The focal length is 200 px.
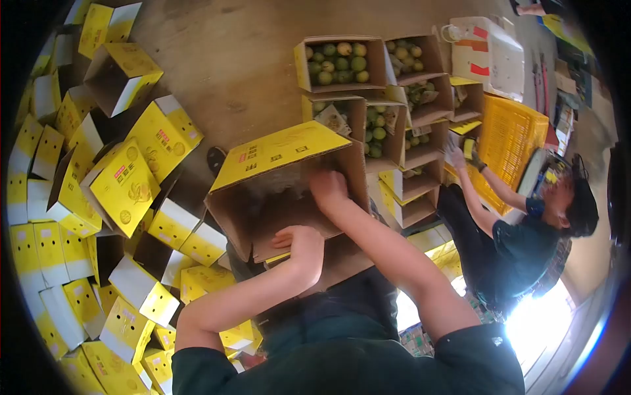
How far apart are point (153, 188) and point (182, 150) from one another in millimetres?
214

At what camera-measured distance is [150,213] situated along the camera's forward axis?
0.722m

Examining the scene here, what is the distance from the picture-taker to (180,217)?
694 millimetres

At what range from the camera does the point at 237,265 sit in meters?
0.520

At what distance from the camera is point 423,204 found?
111.8 centimetres

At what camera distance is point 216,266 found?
93.5 centimetres

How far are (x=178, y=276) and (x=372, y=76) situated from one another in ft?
3.976

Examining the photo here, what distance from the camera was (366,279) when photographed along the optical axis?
517mm

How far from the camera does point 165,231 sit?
2.305 feet

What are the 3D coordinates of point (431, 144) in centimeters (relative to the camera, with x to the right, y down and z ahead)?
(58.7, -25.2, 89.0)

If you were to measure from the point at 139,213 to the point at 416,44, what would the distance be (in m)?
1.417

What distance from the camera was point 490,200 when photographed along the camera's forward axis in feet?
2.773

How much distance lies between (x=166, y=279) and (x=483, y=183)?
68.89 inches

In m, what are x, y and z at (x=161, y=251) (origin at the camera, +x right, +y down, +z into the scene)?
(-0.802, 0.296, 0.784)

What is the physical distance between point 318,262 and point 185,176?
30.37 inches

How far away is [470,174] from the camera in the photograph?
97.4 centimetres

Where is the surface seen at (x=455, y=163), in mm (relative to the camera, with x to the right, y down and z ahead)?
(642, -138, 765)

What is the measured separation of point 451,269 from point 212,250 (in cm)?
183.4
